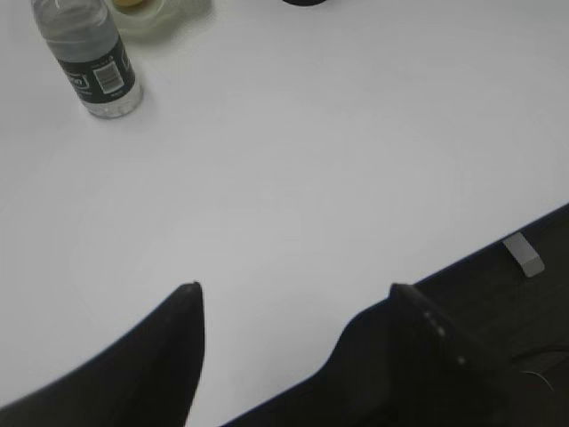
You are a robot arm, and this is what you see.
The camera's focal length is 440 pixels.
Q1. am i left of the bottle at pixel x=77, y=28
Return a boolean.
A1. False

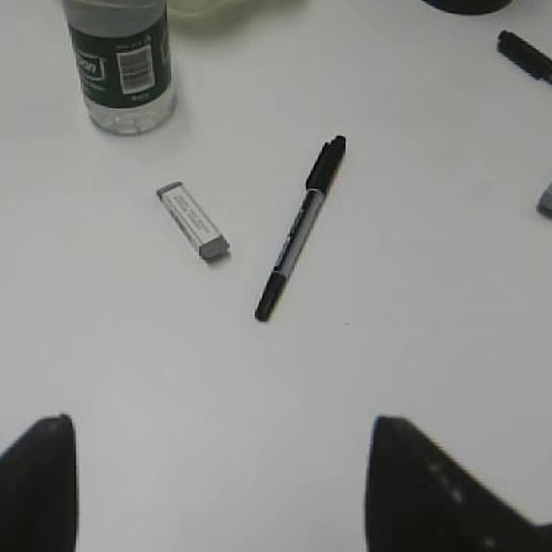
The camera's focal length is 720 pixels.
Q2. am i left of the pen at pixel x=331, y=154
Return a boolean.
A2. True

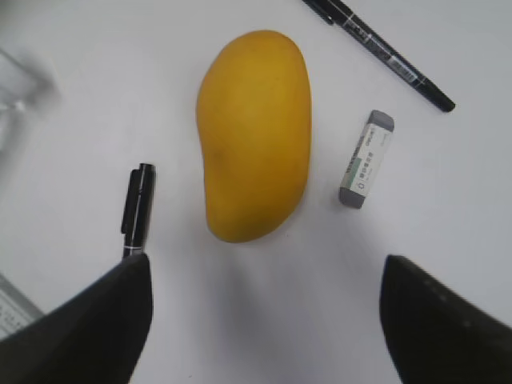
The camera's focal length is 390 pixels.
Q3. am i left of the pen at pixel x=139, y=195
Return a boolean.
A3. False

